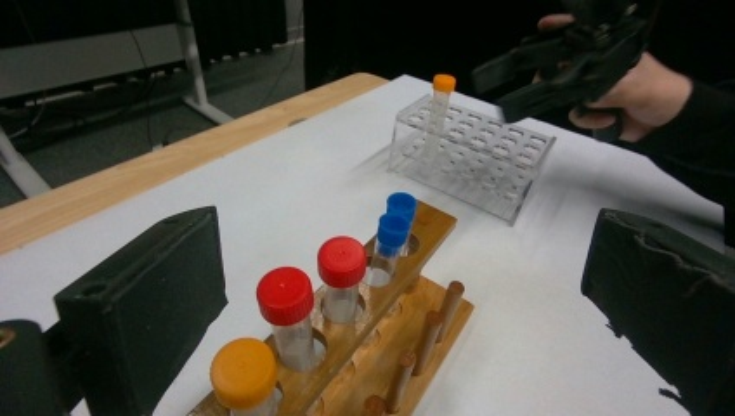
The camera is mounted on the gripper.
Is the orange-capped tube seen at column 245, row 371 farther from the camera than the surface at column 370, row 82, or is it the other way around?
the surface at column 370, row 82

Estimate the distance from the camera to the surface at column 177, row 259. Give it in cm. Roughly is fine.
~7cm

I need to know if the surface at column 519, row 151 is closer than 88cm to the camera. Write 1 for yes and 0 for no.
1

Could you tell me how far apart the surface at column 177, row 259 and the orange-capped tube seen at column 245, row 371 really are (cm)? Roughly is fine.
~7cm

